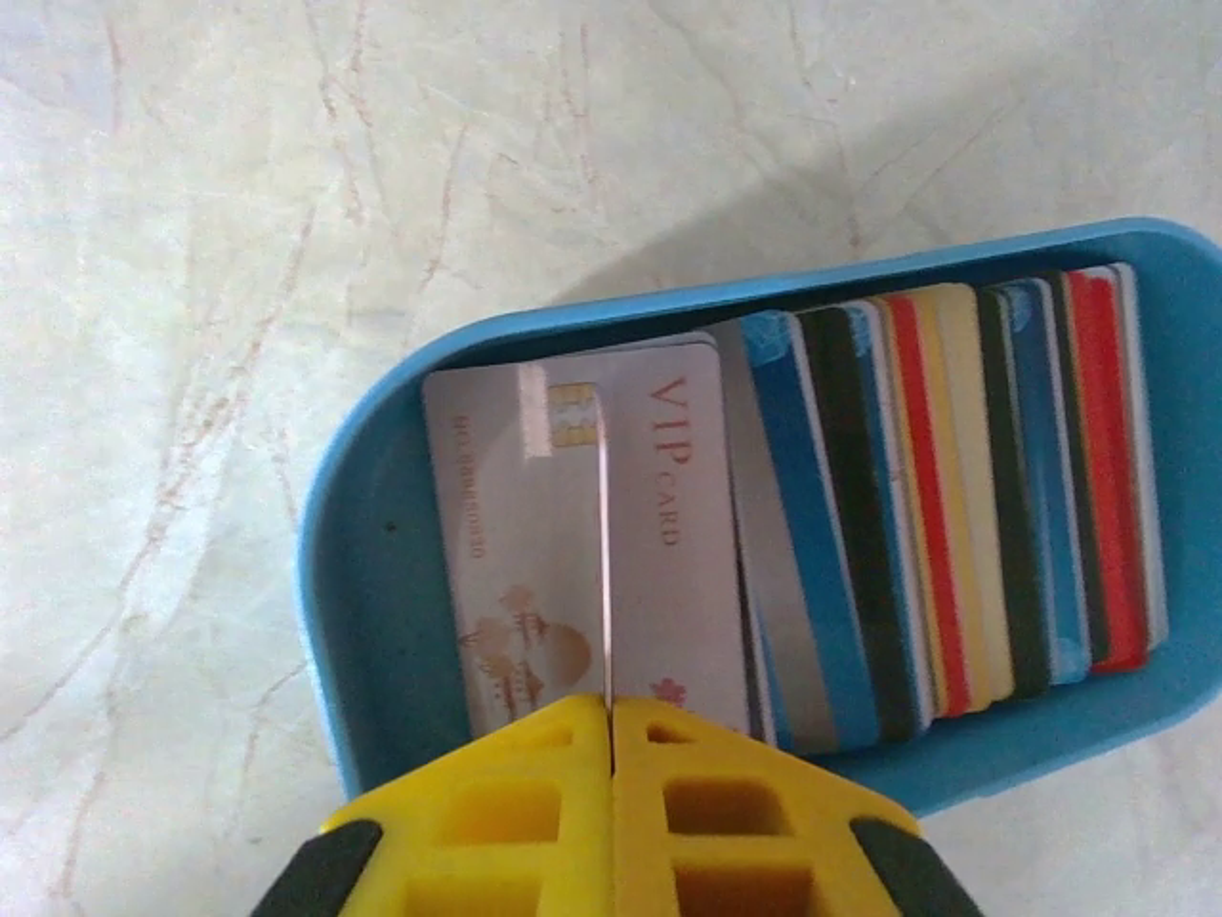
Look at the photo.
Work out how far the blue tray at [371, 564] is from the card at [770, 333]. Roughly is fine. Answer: 0.08 m
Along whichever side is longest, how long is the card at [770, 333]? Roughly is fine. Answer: 0.09 m
